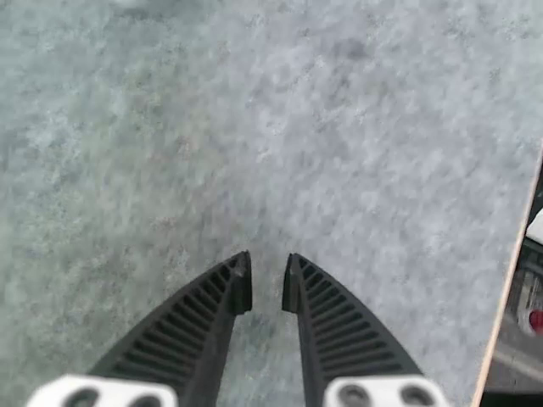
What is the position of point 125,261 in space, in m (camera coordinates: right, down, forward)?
(-0.055, 0.020, 0.135)

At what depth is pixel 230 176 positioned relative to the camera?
0.150m

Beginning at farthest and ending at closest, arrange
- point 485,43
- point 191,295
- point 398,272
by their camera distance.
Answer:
point 485,43 > point 398,272 > point 191,295

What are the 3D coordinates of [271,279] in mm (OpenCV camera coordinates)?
(-4, 28, 143)

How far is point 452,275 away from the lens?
156 millimetres

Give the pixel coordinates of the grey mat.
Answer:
(381, 127)

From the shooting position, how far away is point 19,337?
12.3 cm

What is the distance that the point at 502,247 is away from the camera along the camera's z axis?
6.37 inches

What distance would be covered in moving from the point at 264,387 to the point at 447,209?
10.2cm

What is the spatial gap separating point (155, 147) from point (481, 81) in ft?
0.496

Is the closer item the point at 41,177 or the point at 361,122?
the point at 41,177

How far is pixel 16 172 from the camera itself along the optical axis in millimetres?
136

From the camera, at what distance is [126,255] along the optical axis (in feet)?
0.445

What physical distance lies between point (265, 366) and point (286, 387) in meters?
0.011

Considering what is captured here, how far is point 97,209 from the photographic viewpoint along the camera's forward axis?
0.138 m

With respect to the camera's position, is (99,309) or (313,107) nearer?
(99,309)

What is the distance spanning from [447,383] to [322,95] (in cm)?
12.5

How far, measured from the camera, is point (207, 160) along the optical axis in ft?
0.491
